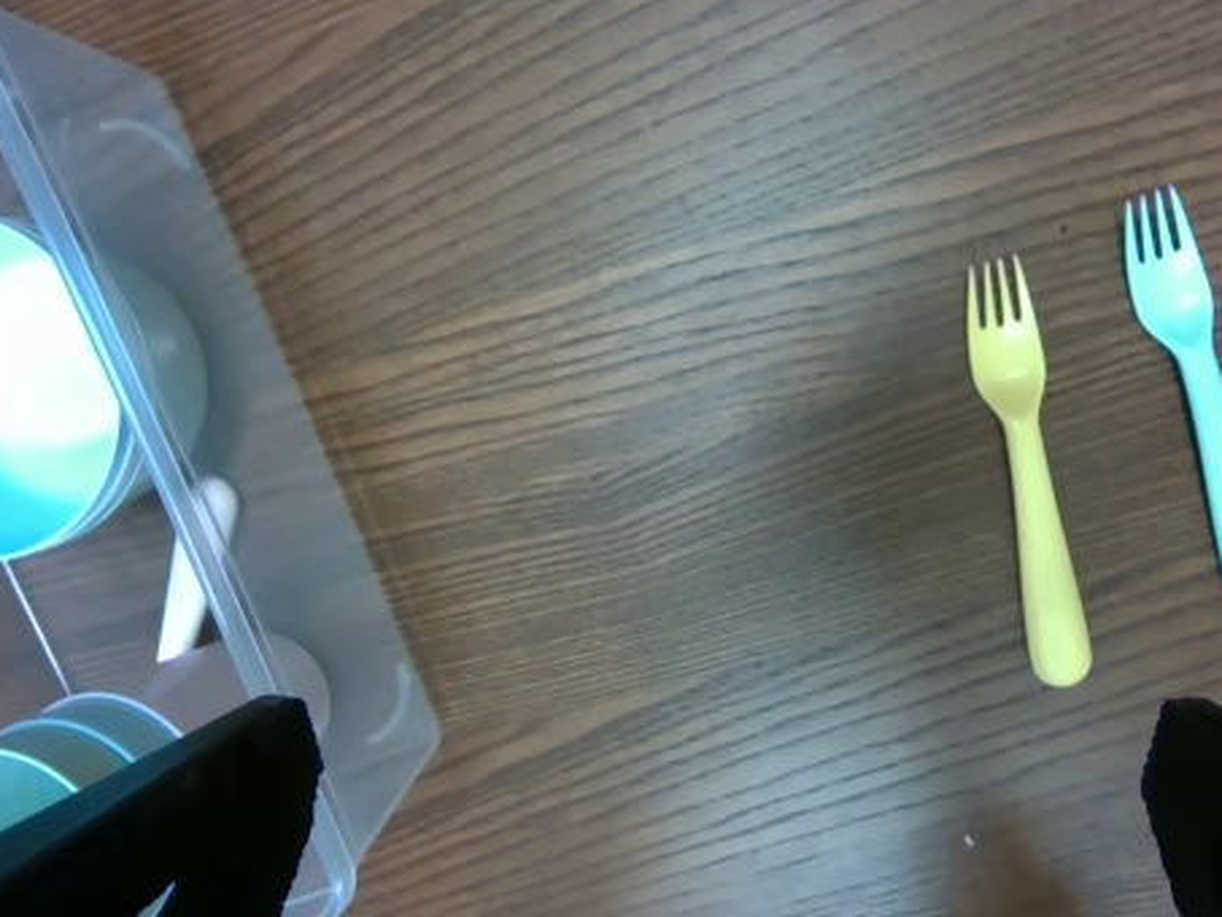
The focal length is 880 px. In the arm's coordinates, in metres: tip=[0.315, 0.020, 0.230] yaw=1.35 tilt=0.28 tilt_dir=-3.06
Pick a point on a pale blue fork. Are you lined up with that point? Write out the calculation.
Pale blue fork: pixel (1166, 268)
Going straight down, the gripper lands at: (777, 421)
Gap right in the picture ≈ 0.133 m
Gap up in the picture ≈ 0.057 m
Picture right, in the arm's axes = (cos(yaw), sin(yaw)) = (cos(1.35), sin(1.35)) = (0.219, 0.976)
Picture up, in the arm's axes = (-sin(yaw), cos(yaw)) = (-0.976, 0.219)
Move = gap right × picture right + gap up × picture up = 0.133 × (0.219, 0.976) + 0.057 × (-0.976, 0.219) = (-0.027, 0.142) m
New position = tip + move = (0.315, 0.020) + (-0.027, 0.142) = (0.288, 0.162) m
Length of the move = √((-0.027)² + 0.142²) = 0.145 m
Lined up (within 0.02 m)? 0.145 ≥ 0.02, so no
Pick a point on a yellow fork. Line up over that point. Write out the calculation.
Yellow fork: pixel (1010, 373)
Going straight down, the gripper lands at: (777, 421)
Gap right in the picture ≈ 0.082 m
Gap up in the picture ≈ 0.021 m
Picture right, in the arm's axes = (cos(yaw), sin(yaw)) = (cos(1.35), sin(1.35)) = (0.219, 0.976)
Picture up, in the arm's axes = (-sin(yaw), cos(yaw)) = (-0.976, 0.219)
Move = gap right × picture right + gap up × picture up = 0.082 × (0.219, 0.976) + 0.021 × (-0.976, 0.219) = (-0.003, 0.085) m
New position = tip + move = (0.315, 0.020) + (-0.003, 0.085) = (0.312, 0.105) m
Length of the move = √((-0.003)² + 0.085²) = 0.085 m
Already lined up (within 0.02 m)? 0.085 ≥ 0.02, so no
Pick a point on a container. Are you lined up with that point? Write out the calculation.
Container: pixel (20, 130)
Going straight down, the gripper lands at: (777, 421)
Gap right in the picture ≈ -0.211 m
Gap up in the picture ≈ 0.094 m
Picture right, in the arm's axes = (cos(yaw), sin(yaw)) = (cos(1.35), sin(1.35)) = (0.219, 0.976)
Picture up, in the arm's axes = (-sin(yaw), cos(yaw)) = (-0.976, 0.219)
Move = gap right × picture right + gap up × picture up = -0.211 × (0.219, 0.976) + 0.094 × (-0.976, 0.219) = (-0.138, -0.185) m
New position = tip + move = (0.315, 0.020) + (-0.138, -0.185) = (0.177, -0.165) m
Length of the move = √((-0.138)² + (-0.185)²) = 0.231 m
Lined up (within 0.02 m)? 0.231 ≥ 0.02, so no
